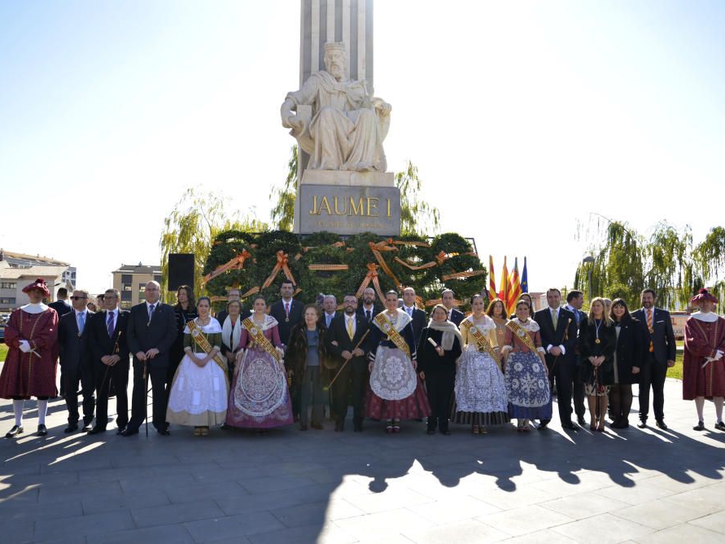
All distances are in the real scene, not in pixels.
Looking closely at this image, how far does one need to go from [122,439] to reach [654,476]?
5253 mm

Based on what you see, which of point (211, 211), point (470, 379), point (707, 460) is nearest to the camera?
point (707, 460)

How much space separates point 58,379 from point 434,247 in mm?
8778

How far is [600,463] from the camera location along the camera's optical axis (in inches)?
213

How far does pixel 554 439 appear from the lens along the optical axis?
21.5ft

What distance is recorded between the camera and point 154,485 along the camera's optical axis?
450 cm

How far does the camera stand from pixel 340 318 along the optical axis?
7160mm

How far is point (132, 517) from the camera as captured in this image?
3763mm

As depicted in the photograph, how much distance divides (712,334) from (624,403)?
1.40 meters

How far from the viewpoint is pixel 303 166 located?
1362cm

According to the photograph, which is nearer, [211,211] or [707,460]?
[707,460]

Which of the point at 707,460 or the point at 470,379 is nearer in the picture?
the point at 707,460

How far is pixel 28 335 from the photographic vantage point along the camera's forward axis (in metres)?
6.52

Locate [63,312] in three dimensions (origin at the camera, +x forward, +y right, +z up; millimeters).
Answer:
(8445, -4352, -586)

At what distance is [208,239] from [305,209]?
12752 millimetres

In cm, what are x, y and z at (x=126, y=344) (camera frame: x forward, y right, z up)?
(698, -283, -87)

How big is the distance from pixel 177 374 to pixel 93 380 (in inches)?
45.1

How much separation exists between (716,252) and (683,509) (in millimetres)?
18349

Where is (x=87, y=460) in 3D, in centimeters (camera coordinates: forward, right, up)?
(531, -252, -173)

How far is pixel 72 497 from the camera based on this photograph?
4.18 m

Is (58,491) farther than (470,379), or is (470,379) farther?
(470,379)

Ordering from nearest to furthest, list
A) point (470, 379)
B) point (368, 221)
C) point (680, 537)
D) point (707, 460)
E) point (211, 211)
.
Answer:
point (680, 537), point (707, 460), point (470, 379), point (368, 221), point (211, 211)

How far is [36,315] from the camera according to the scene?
21.7ft
